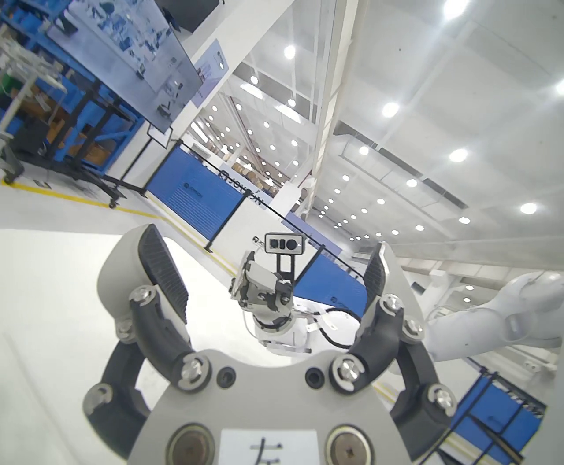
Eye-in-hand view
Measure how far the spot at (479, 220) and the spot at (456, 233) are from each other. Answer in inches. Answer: about 32.8 in
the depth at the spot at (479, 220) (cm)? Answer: about 389.5 cm
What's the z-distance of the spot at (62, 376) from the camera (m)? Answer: about 0.210 m
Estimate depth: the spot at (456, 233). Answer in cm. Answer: about 466.6 cm
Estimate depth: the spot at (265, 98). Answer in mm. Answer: about 4867 mm
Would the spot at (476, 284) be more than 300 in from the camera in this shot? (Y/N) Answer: N
